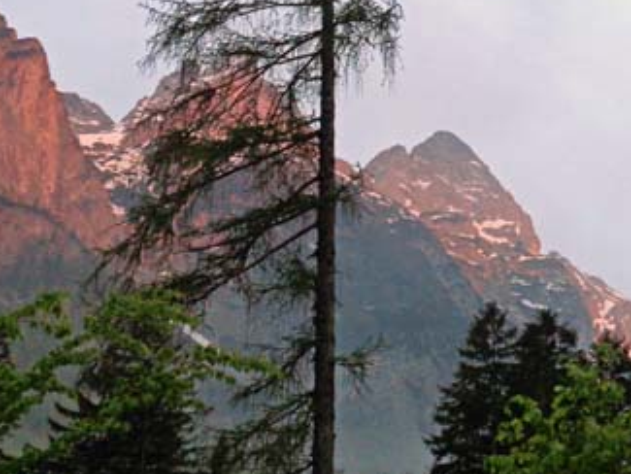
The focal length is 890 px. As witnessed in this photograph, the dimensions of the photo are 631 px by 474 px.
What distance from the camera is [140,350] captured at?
21.3 feet

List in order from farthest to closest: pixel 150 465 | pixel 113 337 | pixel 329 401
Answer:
pixel 150 465
pixel 329 401
pixel 113 337

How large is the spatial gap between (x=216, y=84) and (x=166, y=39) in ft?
2.68

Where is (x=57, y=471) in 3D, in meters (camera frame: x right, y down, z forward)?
(-6.49, 5.96, 24.30)

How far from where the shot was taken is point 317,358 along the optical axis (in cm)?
1052

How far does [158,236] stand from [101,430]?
4.62m

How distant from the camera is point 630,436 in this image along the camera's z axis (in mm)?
8567

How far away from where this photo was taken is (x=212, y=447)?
10.9 meters

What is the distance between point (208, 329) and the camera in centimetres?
1040

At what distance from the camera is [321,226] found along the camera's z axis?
1100 cm

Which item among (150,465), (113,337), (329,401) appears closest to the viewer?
(113,337)

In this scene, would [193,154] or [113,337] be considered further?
[193,154]

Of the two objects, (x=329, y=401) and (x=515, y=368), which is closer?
(x=329, y=401)

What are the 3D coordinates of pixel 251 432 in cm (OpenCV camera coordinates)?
(-70, 222, 1048)

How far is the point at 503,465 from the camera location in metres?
8.99

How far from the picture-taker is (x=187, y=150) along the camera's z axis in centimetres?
1089

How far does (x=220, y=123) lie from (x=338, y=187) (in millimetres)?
1665

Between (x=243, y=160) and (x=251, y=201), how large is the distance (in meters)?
1.19

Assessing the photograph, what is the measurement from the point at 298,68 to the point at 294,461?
4875 millimetres

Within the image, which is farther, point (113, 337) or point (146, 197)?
point (146, 197)

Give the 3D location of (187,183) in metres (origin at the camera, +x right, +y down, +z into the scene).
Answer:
(-1.49, -0.65, 10.96)

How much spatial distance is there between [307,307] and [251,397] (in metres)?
1.29

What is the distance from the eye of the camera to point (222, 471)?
10555 millimetres
